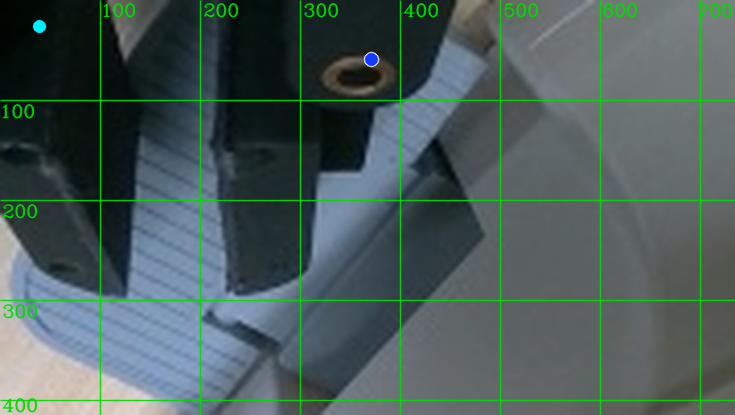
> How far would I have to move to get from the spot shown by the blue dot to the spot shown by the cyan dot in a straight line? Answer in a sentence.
My estimate is 2.7 centimeters.
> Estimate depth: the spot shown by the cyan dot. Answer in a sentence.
It's roughly 7.1 centimeters from the lens.
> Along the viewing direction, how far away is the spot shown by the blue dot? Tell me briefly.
Somewhere near 6.7 centimeters.
